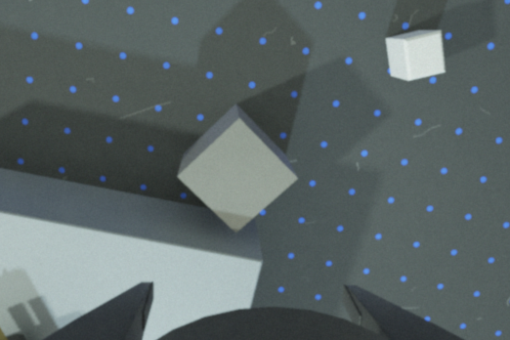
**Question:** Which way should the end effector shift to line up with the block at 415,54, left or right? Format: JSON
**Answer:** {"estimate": "right"}

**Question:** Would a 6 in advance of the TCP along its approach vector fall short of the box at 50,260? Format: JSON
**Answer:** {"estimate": false}

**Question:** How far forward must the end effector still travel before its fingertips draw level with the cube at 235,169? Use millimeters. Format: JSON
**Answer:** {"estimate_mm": 88}

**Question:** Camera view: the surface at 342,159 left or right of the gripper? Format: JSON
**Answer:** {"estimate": "right"}

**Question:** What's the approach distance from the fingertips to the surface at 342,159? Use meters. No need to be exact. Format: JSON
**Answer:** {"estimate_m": 0.14}

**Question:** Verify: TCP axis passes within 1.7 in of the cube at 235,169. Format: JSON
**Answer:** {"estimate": true}

